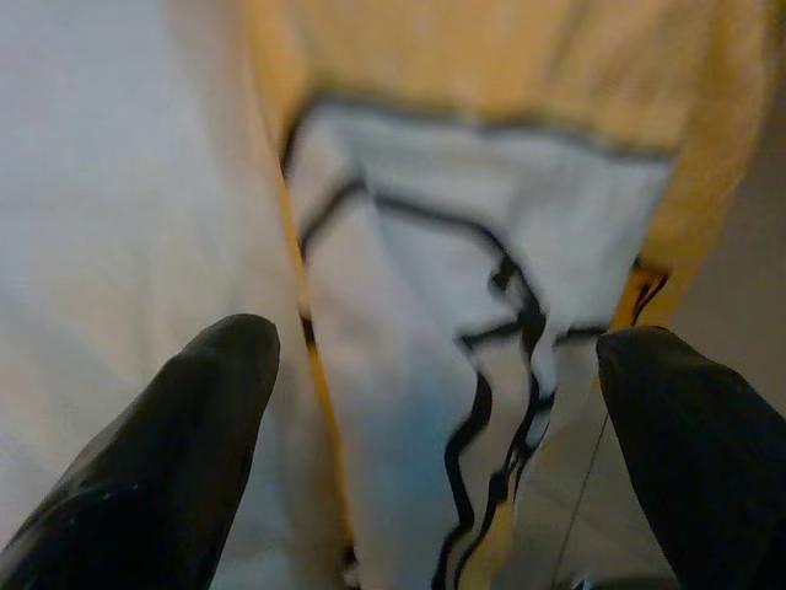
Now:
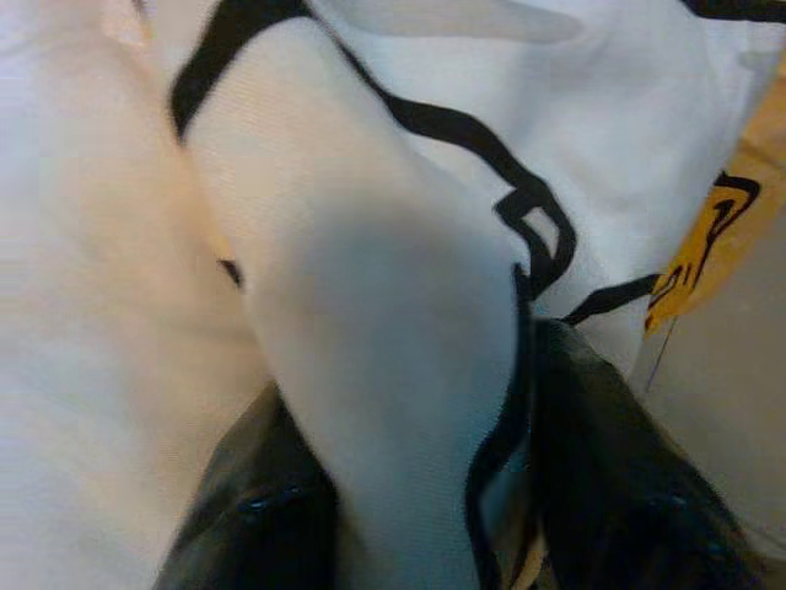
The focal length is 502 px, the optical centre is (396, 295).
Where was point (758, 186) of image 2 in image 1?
[667, 273]
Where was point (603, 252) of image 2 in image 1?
[572, 306]
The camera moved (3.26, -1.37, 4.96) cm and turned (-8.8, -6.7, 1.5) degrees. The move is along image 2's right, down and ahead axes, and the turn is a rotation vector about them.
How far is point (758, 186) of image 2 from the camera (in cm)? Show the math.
In image 1: (667, 273)
Lens distortion: small
With the camera's turn undone = (667, 273) rotated by (8.8, 6.7, -1.5) degrees = (753, 181)
Disparity in x = 753 − 758 = -5 px, too small to triangulate
Depth by eye ≈ 26.6 cm
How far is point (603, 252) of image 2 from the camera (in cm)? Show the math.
In image 1: (572, 306)
Lens distortion: small
With the camera's turn undone = (572, 306) rotated by (8.8, 6.7, -1.5) degrees = (642, 221)
Disparity in x = 642 − 603 = 39 px
Pixels from centre = 642 − 396 = 246 px
Depth = (focal length × move right − pixels from centre × move ahead) ÷ disparity = (502 × 3.26 − 246 × 4.96) ÷ 39 = (1636.52 − 1220.16) ÷ 39 = 416.36 ÷ 39 = 10.7 cm
